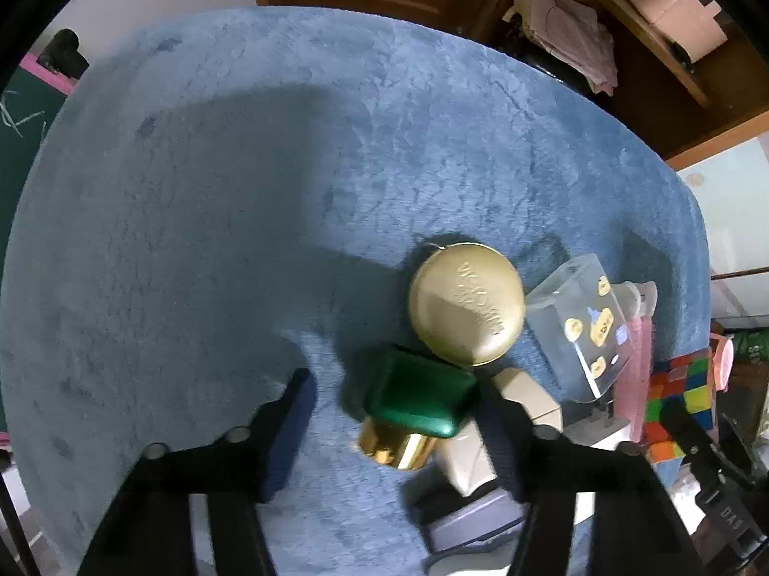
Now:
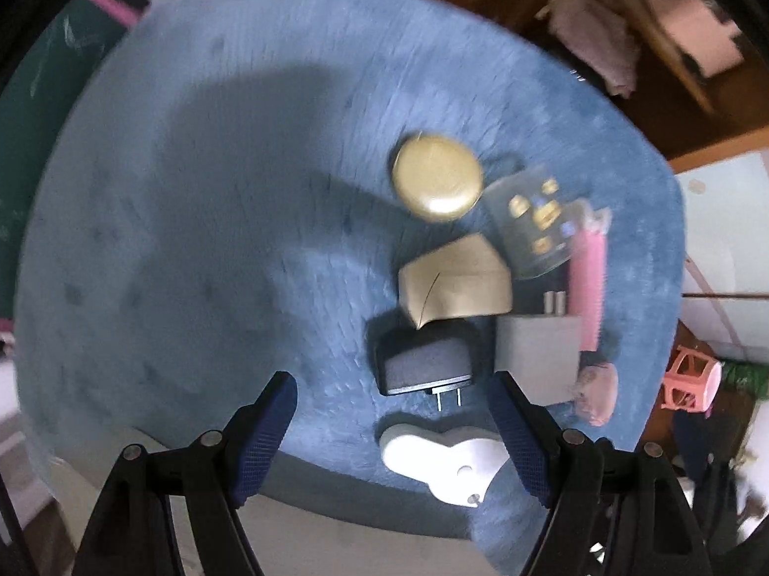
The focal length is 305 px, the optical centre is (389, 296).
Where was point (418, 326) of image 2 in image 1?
[466, 493]
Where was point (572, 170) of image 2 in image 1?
[610, 235]
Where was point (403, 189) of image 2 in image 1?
[425, 331]
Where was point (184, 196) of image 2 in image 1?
[145, 356]
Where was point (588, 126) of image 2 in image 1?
[617, 167]
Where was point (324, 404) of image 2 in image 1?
[367, 558]
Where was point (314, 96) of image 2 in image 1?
[280, 195]
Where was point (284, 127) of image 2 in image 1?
[247, 250]
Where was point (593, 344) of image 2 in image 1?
[638, 434]
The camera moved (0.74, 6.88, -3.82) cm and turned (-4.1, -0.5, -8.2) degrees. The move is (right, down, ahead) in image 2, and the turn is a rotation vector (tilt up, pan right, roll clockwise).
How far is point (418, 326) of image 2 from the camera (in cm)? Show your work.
Match in image 1: (466, 493)
Lens distortion: too large to triangulate
Depth by eye ≈ 15.4 cm
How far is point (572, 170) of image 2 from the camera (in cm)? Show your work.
Match in image 1: (610, 235)
Lens distortion: too large to triangulate
Depth by eye ≈ 19.2 cm
